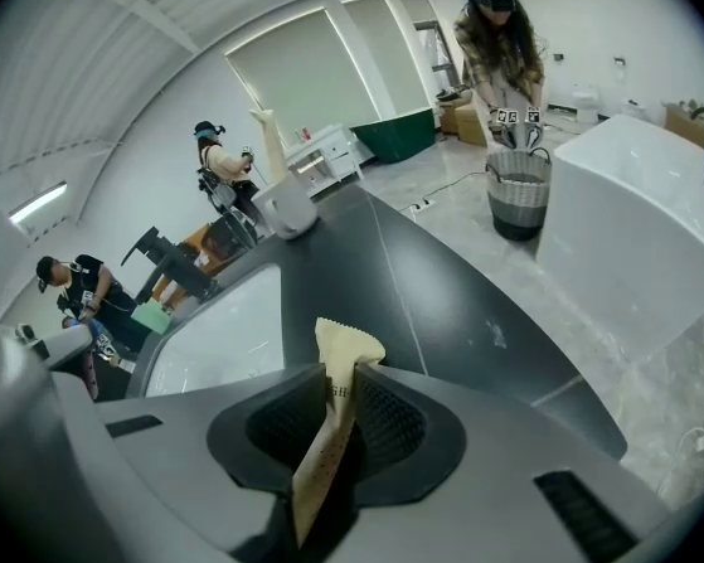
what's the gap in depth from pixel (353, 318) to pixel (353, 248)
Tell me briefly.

The gap is 0.07 m.

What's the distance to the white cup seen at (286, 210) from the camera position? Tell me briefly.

Roughly 0.27 m.

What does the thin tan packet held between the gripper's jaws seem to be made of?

Paper

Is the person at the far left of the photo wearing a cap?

Yes, the person at the far left is wearing a dark cap.

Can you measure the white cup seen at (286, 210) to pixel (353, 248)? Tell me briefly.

Estimated: 0.13 m.

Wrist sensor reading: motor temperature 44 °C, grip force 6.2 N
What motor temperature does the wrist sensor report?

The wrist sensor reports a motor temperature of 44 °C.

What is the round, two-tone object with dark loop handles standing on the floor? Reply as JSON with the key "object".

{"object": "basket"}

